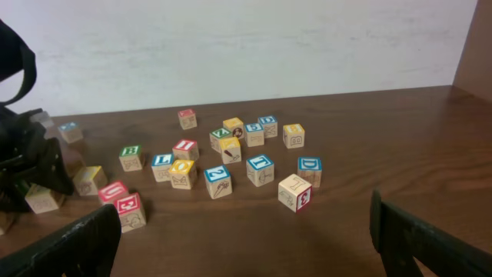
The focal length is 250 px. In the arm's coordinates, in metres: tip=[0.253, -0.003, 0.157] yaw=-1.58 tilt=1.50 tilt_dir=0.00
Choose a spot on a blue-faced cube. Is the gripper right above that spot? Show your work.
Blue-faced cube: pixel (260, 166)
Where the gripper would land: below the picture
Offset right in the picture ≈ 0.010 m
Offset up in the picture ≈ 0.216 m
Picture right, in the arm's axes = (cos(yaw), sin(yaw)) = (cos(-1.58), sin(-1.58)) = (-0.009, -1.000)
Picture up, in the arm's axes = (-sin(yaw), cos(yaw)) = (1.000, -0.009)
Move = offset right · picture right + offset up · picture up = 0.010 · (-0.009, -1.000) + 0.216 · (1.000, -0.009) = (0.216, -0.012) m
Goal = tip + move = (0.253, -0.003) + (0.216, -0.012) = (0.469, -0.015) m
Distance to move = √(0.216² + (-0.012)²) = 0.216 m
Lined up (within 0.02 m)? 0.216 ≥ 0.02, so no
